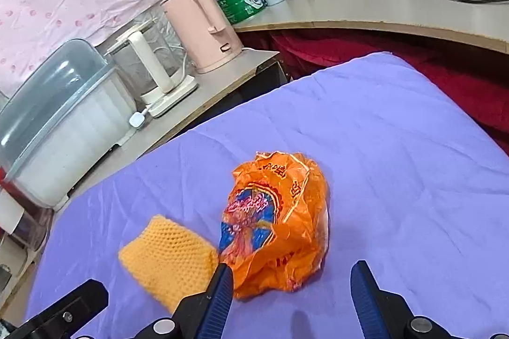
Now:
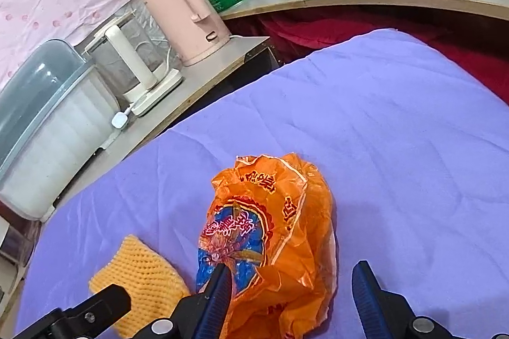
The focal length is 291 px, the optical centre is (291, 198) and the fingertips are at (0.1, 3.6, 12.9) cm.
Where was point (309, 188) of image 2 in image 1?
[310, 178]
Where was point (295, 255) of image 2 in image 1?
[299, 219]
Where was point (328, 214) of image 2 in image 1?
[323, 196]
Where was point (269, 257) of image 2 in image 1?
[279, 222]
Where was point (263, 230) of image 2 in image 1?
[275, 205]
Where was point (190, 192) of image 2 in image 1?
[211, 180]
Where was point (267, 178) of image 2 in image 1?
[280, 167]
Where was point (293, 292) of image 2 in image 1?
[297, 243]
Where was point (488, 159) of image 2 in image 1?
[450, 161]
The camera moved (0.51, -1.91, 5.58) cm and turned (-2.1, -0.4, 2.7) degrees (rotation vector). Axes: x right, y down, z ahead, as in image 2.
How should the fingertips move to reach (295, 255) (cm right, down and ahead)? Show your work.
Match in image 1: (299, 219)
Lens distortion: small
Without the rotation = (299, 219) rotated by (2.1, 0.4, -2.7) degrees = (302, 208)
Parallax in y = 208 - 255 = -47 px
Pixels from centre = 208 - 198 = 10 px
Depth = (focal length * move down - pixels from centre * move ahead) / parallax = (291 * (-1.91) - 10 * 5.58) / (-47) = (-555.81 - 55.8) / (-47) = -611.61 / (-47) = 13.0 cm
Right of the camera = (x - centre x) * depth / focal length = (295 - 291) * 13.0 / 291 = 0.2 cm
Down from the camera = (y - centre y) * depth / focal length = (255 - 198) * 13.0 / 291 = 2.5 cm
Offset = (right, down, depth) - fingertips = (0.2, 2.5, 13.0) - (0.1, 3.6, 12.9) = (0.1, -1.1, 0.1) cm
Between the fingers? maybe
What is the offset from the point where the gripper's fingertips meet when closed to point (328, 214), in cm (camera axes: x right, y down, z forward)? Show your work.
Match in image 1: (323, 196)
Lens distortion: small
Without the rotation = (323, 196) rotated by (2.1, 0.4, -2.7) degrees = (325, 184)
Parallax in y = 184 - 214 = -30 px
Pixels from centre = 184 - 198 = -14 px
Depth = (focal length * move down - pixels from centre * move ahead) / parallax = (291 * (-1.91) - (-14) * 5.58) / (-30) = (-555.81 - (-78.12)) / (-30) = -477.69 / (-30) = 15.9 cm
Right of the camera = (x - centre x) * depth / focal length = (328 - 291) * 15.9 / 291 = 2.0 cm
Down from the camera = (y - centre y) * depth / focal length = (214 - 198) * 15.9 / 291 = 0.9 cm
Offset = (right, down, depth) - fingertips = (2.0, 0.9, 15.9) - (0.1, 3.6, 12.9) = (1.9, -2.7, 3.0) cm
Between the fingers? no
